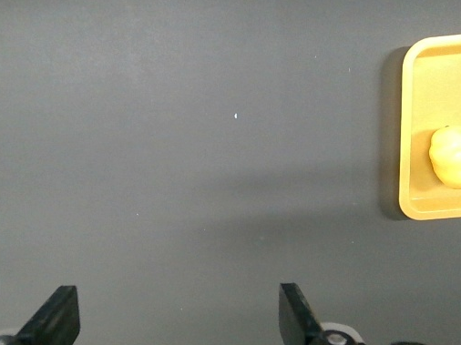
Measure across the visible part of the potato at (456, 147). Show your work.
Actual span ≈ 9.1 cm
Edge pixels: (456, 126), (456, 188)
Span in the image = 188 - 126 = 62 px
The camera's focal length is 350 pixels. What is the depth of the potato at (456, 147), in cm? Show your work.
Distance = focal length * actual span / span in the image = 350 * 9.1 / 62 = 51.4 cm
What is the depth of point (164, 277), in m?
0.594
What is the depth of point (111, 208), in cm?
56.9
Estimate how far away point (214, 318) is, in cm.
61.0
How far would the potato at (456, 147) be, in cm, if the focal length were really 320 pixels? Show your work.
Distance = focal length * actual span / span in the image = 320 * 9.1 / 62 = 47.0 cm
